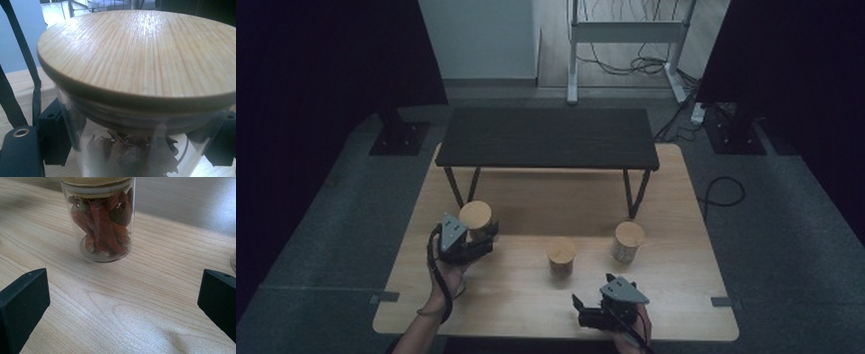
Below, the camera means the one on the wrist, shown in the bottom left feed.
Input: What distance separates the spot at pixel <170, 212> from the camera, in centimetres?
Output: ~25 centimetres
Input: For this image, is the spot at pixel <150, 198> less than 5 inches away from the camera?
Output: No
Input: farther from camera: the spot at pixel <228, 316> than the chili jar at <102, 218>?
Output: No
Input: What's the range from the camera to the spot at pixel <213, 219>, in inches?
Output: ~9 inches
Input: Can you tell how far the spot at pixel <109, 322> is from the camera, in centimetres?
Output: ~13 centimetres
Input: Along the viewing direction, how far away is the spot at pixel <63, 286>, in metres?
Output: ~0.16 metres
